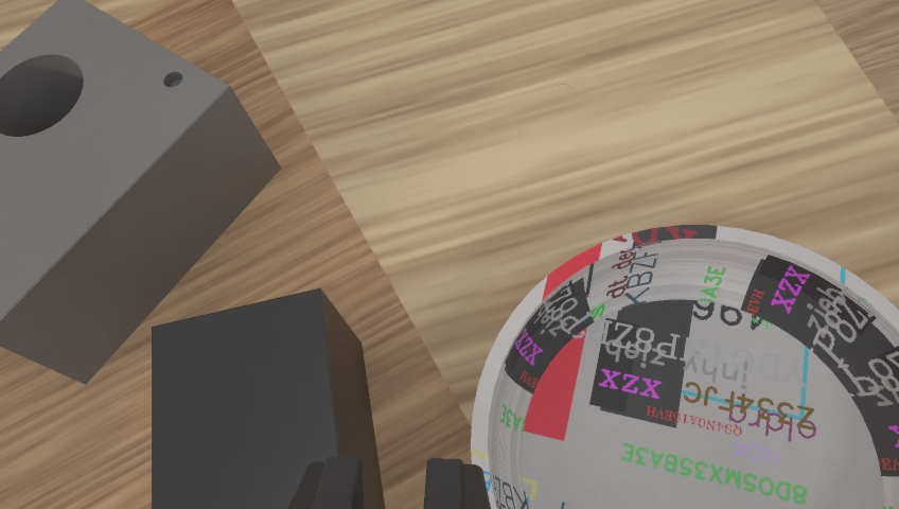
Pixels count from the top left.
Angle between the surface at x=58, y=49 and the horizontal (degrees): 2
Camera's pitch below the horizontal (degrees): 63
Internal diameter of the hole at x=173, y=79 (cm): 0.7
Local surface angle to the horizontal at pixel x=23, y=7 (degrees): 0
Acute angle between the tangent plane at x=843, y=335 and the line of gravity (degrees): 20
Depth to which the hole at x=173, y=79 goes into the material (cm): 0.4
